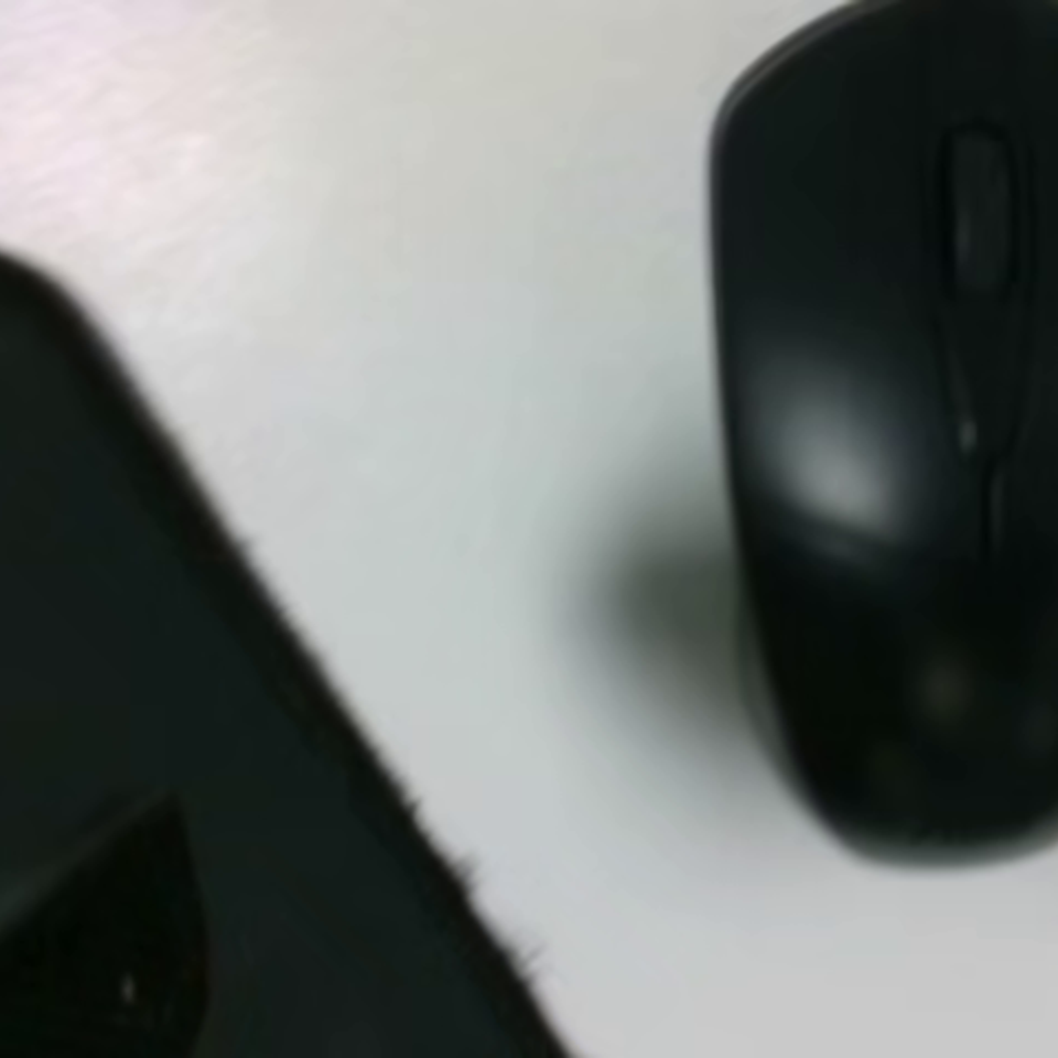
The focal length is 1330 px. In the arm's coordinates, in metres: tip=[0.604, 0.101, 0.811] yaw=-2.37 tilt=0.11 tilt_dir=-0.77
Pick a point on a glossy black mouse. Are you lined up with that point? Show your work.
Glossy black mouse: at (968, 419)
Going straight down, the gripper lands at: (729, 610)
Offset right in the picture ≈ 0.027 m
Offset up in the picture ≈ 0.034 m
Picture right, in the arm's axes = (cos(yaw), sin(yaw)) = (cos(-2.37), sin(-2.37)) = (-0.717, -0.697)
Picture up, in the arm's axes = (-sin(yaw), cos(yaw)) = (0.697, -0.717)
Move = offset right × picture right + offset up × picture up = 0.027 × (-0.717, -0.697) + 0.034 × (0.697, -0.717) = (0.004, -0.043) m
Goal = tip + move = (0.604, 0.101) + (0.004, -0.043) = (0.608, 0.058) m
Length of the move = √(0.004² + (-0.043)²) = 0.043 m
Lined up (within 0.02 m)? 0.043 ≥ 0.02, so no
